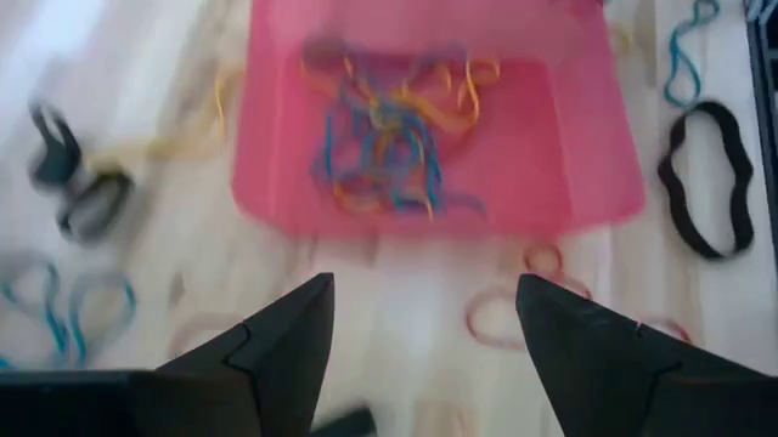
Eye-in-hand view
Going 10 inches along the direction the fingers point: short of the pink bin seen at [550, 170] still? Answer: No
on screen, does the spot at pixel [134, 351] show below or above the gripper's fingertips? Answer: Below
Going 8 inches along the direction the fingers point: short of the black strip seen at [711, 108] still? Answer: Yes
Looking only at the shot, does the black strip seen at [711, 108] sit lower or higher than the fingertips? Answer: Higher
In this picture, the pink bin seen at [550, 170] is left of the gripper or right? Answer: Right!
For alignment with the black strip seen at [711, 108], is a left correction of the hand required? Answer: No
